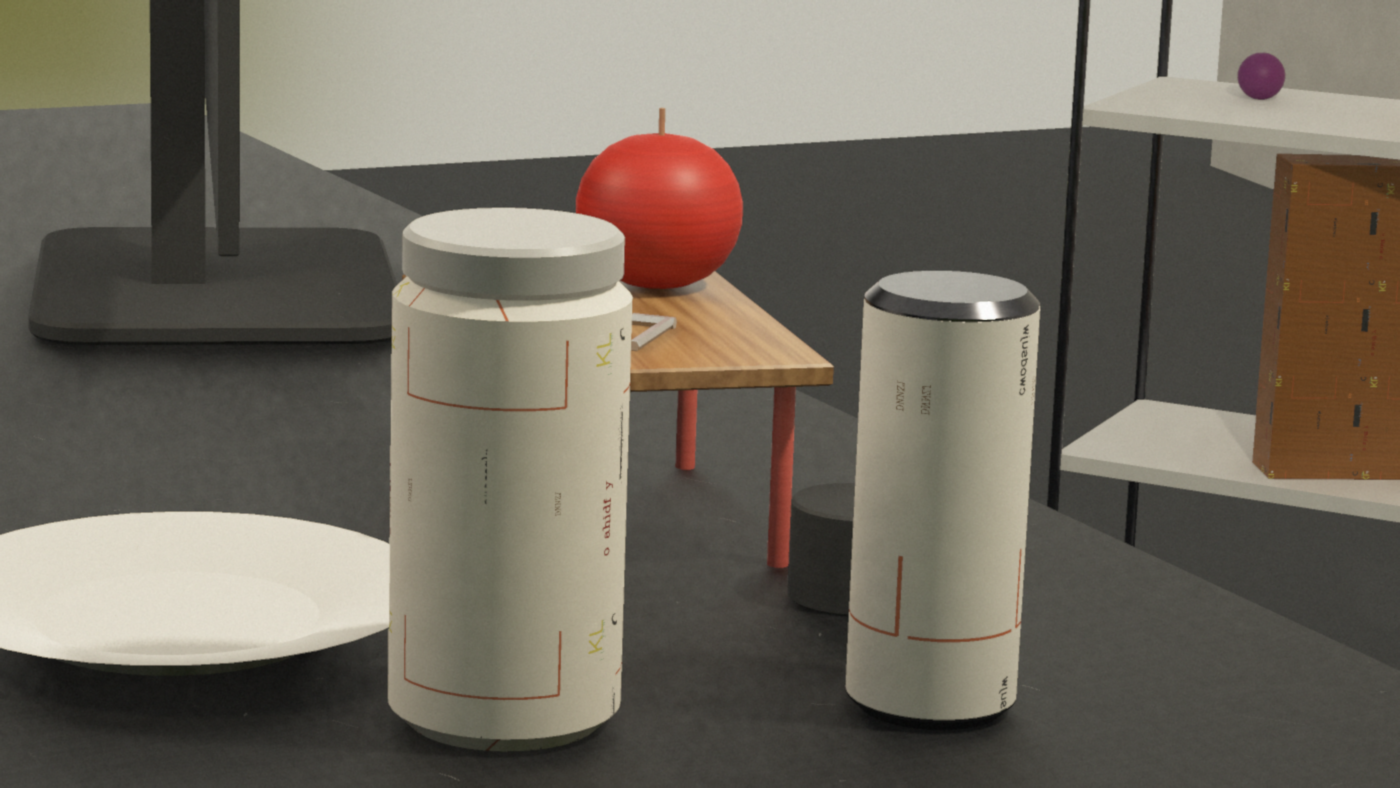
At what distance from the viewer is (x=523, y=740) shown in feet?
3.114

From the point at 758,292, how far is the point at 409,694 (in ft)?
13.473

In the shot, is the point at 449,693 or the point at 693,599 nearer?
the point at 449,693

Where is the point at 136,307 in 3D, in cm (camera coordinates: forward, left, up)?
(146.2, 25.6, 3.9)

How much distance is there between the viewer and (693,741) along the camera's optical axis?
0.969 metres

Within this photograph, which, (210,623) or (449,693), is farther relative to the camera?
(210,623)

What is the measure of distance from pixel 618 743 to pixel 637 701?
3.8cm

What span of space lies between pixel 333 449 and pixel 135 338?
19.4 cm

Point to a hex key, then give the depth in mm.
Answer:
(653, 332), 1139 mm

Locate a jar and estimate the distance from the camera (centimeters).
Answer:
(508,477), 92.8 centimeters

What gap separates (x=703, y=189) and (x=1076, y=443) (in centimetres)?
177.9

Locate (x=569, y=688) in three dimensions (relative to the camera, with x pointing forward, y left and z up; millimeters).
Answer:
(951, 39, -87)

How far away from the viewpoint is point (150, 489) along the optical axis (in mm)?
1212

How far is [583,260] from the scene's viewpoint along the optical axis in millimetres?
923

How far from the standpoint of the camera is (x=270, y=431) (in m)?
1.299

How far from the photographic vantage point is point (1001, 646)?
98.3 centimetres

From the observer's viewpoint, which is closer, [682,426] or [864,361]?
[864,361]

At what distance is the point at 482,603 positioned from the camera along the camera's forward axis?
3.076 ft

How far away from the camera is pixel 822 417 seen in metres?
1.351
